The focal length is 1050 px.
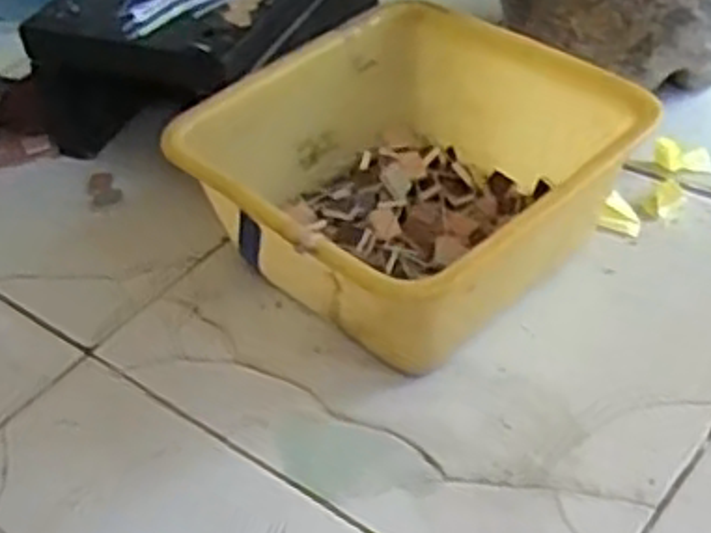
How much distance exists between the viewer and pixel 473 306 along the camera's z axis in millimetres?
673

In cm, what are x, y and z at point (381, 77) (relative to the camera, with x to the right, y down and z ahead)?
(2.1, -15.3, 85.2)

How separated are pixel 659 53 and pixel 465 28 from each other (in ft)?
0.56

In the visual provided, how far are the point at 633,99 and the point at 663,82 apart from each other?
0.643 feet

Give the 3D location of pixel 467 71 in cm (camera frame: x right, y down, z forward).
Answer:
(8.8, -15.3, 82.6)

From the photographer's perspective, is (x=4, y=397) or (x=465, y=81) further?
(x=465, y=81)

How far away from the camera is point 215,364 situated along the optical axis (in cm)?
73.8

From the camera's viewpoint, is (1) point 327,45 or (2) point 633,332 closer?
(2) point 633,332

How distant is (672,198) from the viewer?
81.6cm

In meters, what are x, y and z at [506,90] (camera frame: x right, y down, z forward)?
(0.116, -0.136, 0.811)

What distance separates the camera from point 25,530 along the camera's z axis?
64.3cm

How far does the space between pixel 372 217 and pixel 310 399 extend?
15.7 centimetres

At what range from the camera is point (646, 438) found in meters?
0.66

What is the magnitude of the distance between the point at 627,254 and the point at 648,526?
226 mm

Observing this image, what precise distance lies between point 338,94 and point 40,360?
30.7cm

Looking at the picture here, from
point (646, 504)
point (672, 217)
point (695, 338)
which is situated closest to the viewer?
point (646, 504)

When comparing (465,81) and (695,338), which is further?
(465,81)

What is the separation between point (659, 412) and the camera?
0.68 m

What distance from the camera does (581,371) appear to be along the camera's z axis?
702 mm

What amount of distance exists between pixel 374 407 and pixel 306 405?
4.6cm

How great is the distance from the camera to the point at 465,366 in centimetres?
70.7

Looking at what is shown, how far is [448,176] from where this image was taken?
0.82 m

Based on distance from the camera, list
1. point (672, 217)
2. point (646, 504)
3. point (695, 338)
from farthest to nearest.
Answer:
point (672, 217) > point (695, 338) > point (646, 504)
